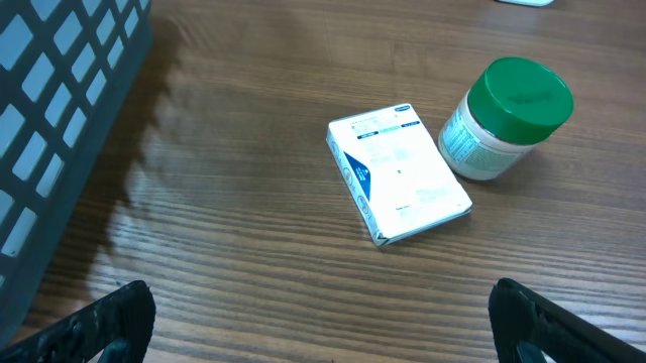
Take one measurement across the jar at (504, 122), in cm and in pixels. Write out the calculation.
Actual span ≈ 6.3 cm
Edge pixels: (471, 89), (531, 149)
Span in pixels = √((531 - 471)² + (149 - 89)²) = 85 px
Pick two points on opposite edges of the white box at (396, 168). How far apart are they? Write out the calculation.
Actual span ≈ 8.2 cm
Edge pixels: (351, 190), (437, 149)
Span in pixels = √((437 - 351)² + (190 - 149)²) = 95 px
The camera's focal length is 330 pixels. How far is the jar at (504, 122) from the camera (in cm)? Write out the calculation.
Distance from the camera = focal length · actual span / span in pixels = 330 · 6.3 / 85 = 24.5 cm
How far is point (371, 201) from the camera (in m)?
0.247
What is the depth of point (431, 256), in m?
0.256
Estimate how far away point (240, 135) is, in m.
0.290
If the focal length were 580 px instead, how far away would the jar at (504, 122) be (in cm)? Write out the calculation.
Distance from the camera = focal length · actual span / span in pixels = 580 · 6.3 / 85 = 43.0 cm
